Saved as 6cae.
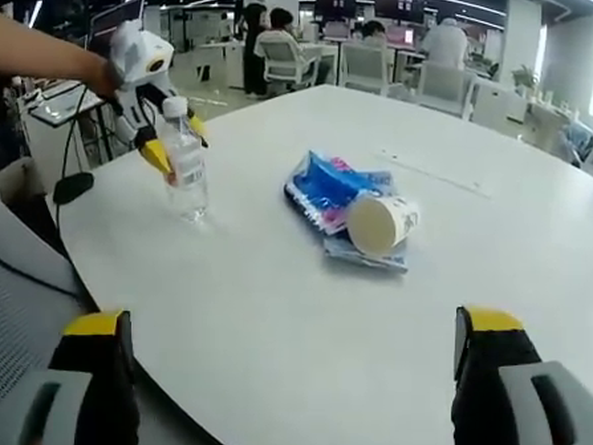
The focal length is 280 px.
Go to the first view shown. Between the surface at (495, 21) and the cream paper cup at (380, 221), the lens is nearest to the cream paper cup at (380, 221).
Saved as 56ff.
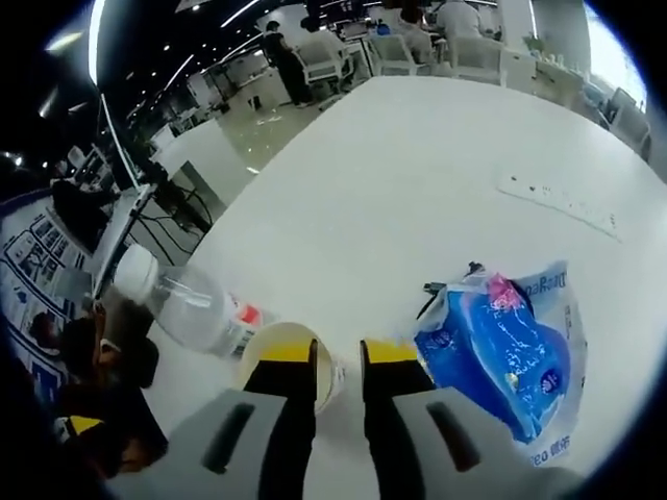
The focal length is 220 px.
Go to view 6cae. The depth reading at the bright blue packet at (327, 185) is 0.4 metres.
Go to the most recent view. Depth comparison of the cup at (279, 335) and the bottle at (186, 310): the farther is the cup.
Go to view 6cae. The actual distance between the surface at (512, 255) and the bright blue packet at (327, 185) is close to 0.3 metres.
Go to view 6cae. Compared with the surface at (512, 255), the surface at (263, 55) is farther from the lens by 2.3 metres.
